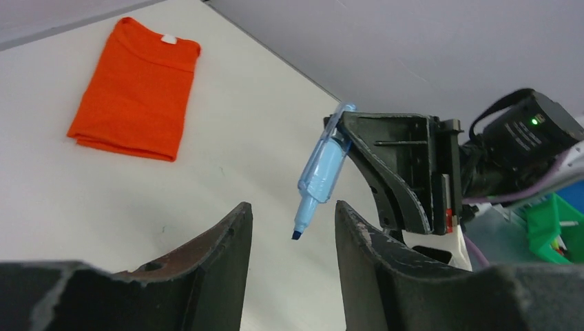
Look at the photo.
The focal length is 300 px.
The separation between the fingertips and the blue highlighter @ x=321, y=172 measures 6.7 centimetres.
